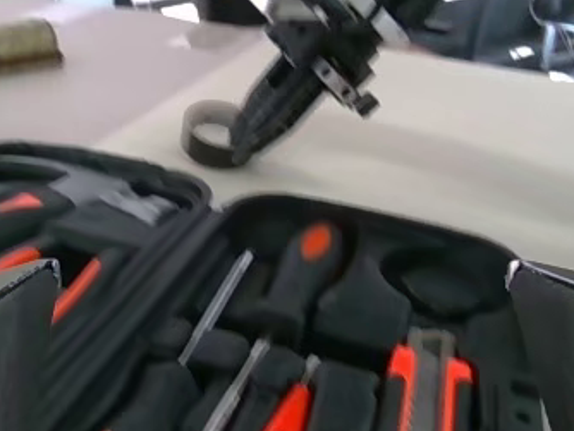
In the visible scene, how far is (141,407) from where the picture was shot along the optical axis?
0.208 metres

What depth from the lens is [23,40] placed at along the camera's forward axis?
0.591 m

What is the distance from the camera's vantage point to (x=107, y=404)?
0.686ft

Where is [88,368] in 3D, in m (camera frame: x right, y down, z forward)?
(-0.064, 0.050, 0.213)

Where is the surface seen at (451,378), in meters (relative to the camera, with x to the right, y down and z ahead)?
(0.058, 0.058, 0.242)

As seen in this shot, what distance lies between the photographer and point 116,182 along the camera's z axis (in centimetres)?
35.0

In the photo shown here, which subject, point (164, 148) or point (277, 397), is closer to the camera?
point (277, 397)

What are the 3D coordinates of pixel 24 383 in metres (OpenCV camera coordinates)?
(-0.034, 0.022, 0.085)

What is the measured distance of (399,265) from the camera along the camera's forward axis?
316 mm

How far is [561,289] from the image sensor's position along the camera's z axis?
0.297 feet

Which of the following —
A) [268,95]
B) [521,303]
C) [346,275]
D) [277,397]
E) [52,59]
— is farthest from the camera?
[52,59]

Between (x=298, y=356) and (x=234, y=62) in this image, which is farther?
(x=234, y=62)

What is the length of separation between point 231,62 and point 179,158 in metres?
0.262

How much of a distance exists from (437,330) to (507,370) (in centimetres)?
3.6

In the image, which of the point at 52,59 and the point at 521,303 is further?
the point at 52,59

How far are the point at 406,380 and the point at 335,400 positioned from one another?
0.098ft

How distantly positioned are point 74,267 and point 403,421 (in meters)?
0.150

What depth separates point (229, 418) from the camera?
8.47 inches

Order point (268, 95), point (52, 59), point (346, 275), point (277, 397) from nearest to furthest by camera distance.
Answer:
point (277, 397)
point (346, 275)
point (268, 95)
point (52, 59)

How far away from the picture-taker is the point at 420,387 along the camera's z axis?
23.9 cm

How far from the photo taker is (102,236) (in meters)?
0.294

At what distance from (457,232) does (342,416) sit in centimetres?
14.1

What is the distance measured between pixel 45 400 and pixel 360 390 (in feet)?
0.337
